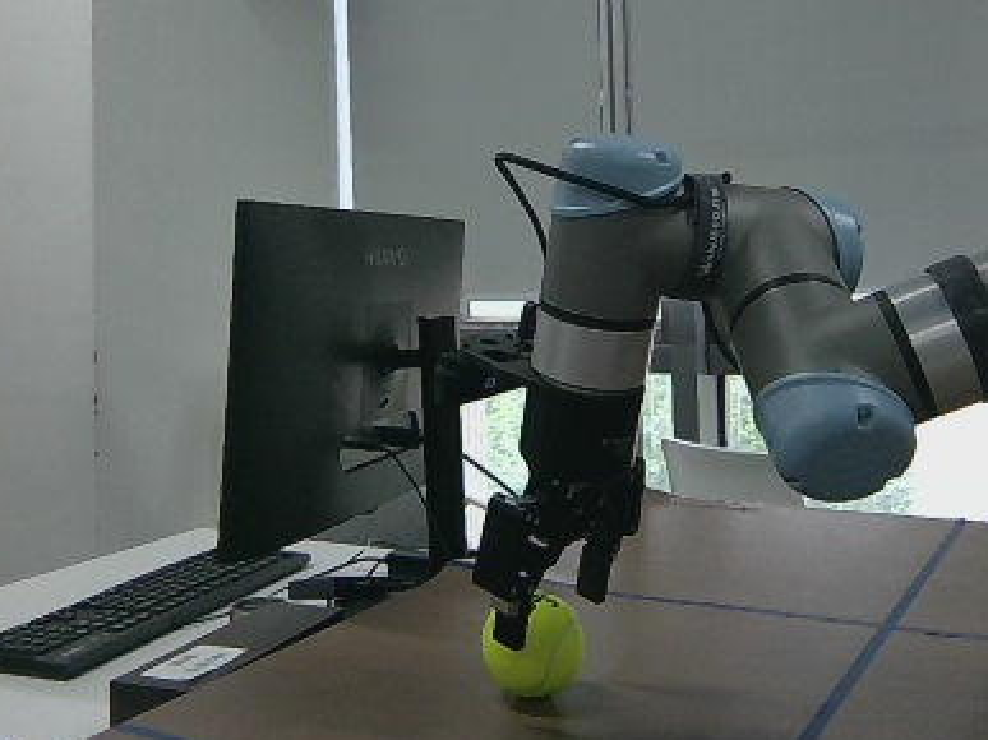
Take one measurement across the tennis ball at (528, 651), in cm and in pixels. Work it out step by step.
True size ≈ 6.7 cm
Endpoints: (485, 666), (581, 633)
Apparent size = sqrt((581 - 485)^2 + (666 - 633)^2) = 102 px
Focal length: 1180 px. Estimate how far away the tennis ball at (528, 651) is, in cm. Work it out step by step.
Depth = focal length * true size / apparent size = 1180 * 6.7 / 102 = 77.5 cm
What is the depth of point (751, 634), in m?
0.898
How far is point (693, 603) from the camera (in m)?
0.975
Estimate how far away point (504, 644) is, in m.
0.754
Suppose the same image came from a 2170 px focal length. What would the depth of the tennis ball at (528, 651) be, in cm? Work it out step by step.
Depth = focal length * true size / apparent size = 2170 * 6.7 / 102 = 142.5 cm
